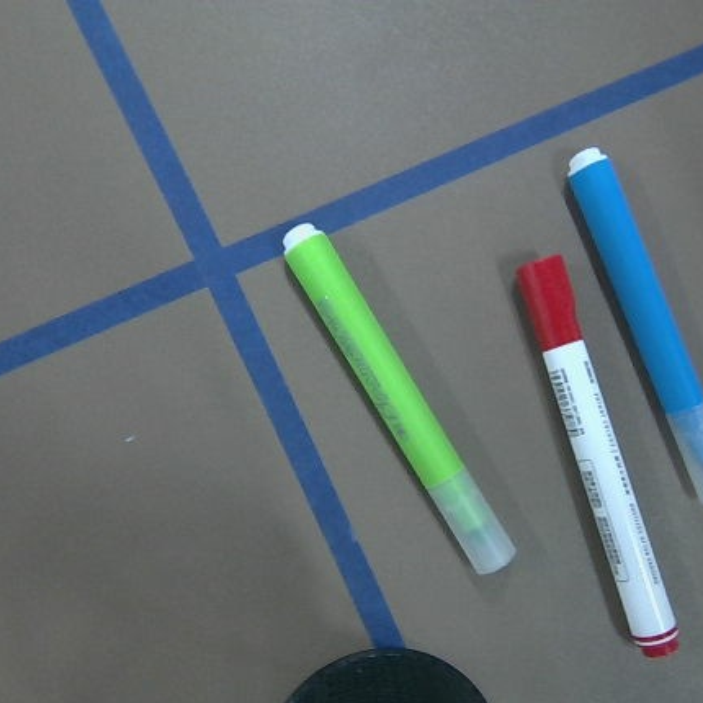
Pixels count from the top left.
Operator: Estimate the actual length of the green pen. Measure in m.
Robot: 0.132m.
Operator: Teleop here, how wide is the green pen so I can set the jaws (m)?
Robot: 0.015m.
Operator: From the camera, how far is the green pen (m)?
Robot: 0.249m.
